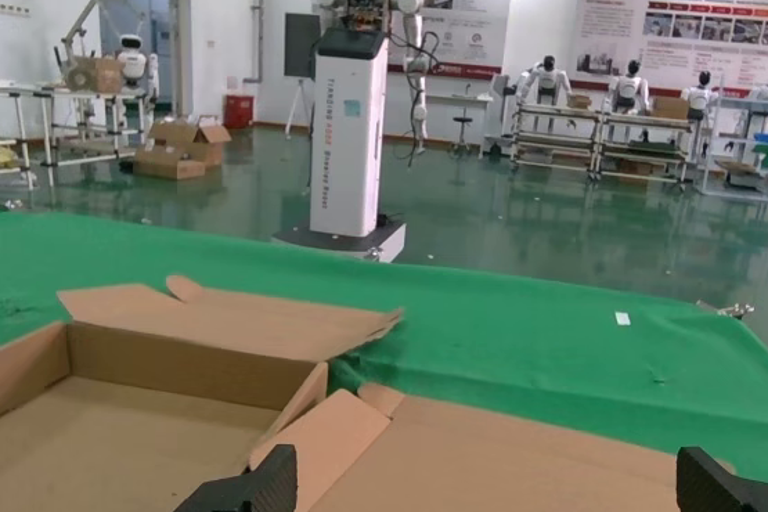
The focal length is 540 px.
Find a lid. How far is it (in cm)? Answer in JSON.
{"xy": [226, 320], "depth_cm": 59.7}
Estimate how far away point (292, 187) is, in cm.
466.6
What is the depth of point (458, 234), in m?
3.769
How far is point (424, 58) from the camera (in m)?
2.742
